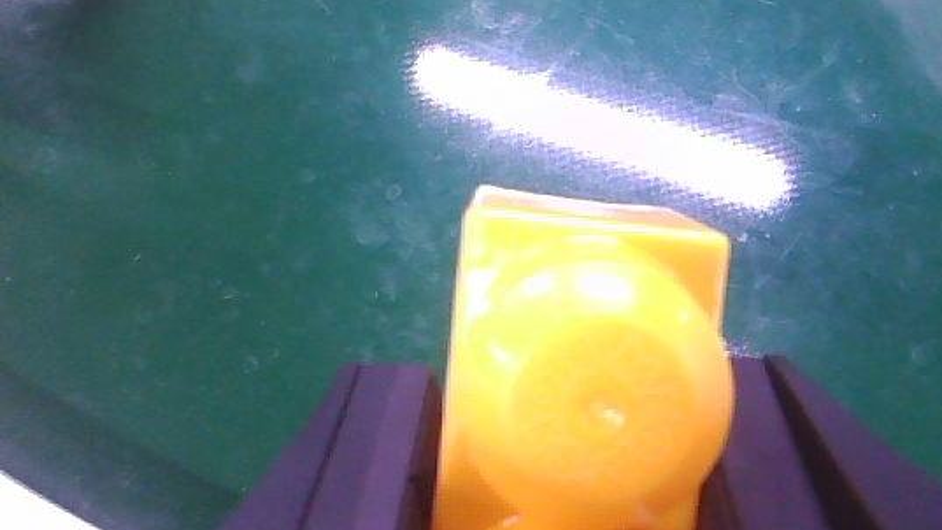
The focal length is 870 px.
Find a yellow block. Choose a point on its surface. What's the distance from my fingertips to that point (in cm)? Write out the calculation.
Where the fingertips would meet: pixel (563, 409), depth ≈ 12.0 cm
Yellow block: pixel (590, 392), depth ≈ 8.6 cm
Forward = object depth − fingertip depth = 8.6 − 12.0 = -3.4 cm
Right of the fingertips ≈ 0.3 cm
Down from the fingertips ≈ -1.0 cm
Distance = √(forward² + right² + down²) = √((-3.4)² + 0.3² + (-1.0)²) = 3.6 cm
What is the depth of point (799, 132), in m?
0.44
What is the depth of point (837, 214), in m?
0.41
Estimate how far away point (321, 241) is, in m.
0.39
